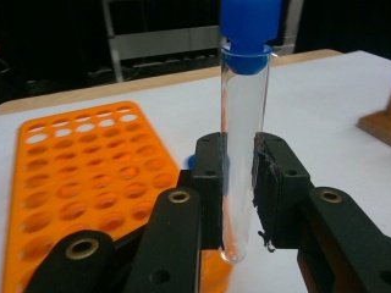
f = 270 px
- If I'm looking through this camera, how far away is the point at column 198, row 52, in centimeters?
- Around 229.1 cm.
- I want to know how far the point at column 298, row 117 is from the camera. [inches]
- Around 15.2 in.
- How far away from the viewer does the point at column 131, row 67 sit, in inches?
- Around 85.8 in.
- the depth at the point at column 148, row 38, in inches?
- Around 67.9 in.
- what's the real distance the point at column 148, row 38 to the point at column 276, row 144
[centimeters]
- Around 180.8 cm.
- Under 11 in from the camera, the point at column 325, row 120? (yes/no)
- No.
